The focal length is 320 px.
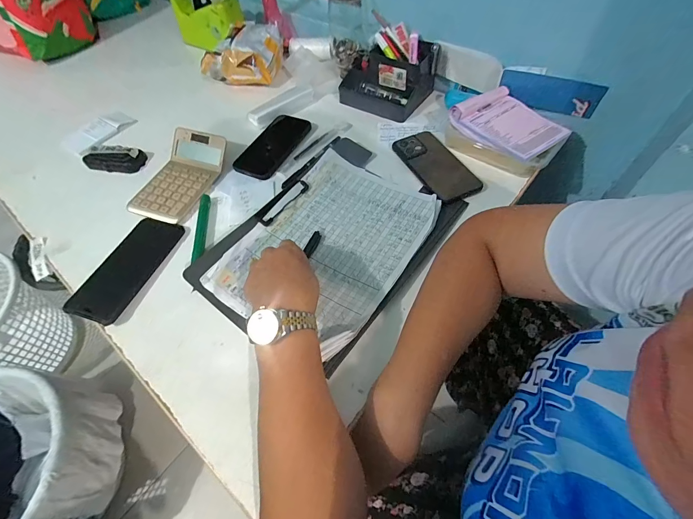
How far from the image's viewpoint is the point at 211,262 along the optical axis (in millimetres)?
437

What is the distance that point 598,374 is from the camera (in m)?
0.26

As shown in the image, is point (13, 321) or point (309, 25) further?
point (13, 321)

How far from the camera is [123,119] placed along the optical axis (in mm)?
670

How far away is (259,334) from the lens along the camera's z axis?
27.8 cm

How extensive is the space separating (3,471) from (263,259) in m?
1.12

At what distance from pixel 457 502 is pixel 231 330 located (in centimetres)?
36.6

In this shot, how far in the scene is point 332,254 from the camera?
17.53 inches

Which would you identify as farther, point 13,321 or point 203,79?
point 13,321

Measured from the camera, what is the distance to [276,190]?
52.5 centimetres

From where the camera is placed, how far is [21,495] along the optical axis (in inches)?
36.25

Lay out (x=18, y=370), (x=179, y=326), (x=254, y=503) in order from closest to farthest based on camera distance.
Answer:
(x=254, y=503) < (x=179, y=326) < (x=18, y=370)

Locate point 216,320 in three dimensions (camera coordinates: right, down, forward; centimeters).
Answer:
(-16.4, 7.6, 40.8)

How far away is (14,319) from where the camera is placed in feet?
3.02

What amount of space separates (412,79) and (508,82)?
158 mm

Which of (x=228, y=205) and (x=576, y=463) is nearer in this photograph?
(x=576, y=463)

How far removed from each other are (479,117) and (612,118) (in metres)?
0.21

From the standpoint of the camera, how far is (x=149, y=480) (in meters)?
0.91

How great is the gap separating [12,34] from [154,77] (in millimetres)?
384

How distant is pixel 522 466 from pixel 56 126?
939 mm

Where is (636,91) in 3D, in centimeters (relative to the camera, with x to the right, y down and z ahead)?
(42.7, -24.8, 47.6)

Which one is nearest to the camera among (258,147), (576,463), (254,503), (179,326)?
(576,463)

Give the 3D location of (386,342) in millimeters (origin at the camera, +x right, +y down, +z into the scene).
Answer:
(47, 97, 380)
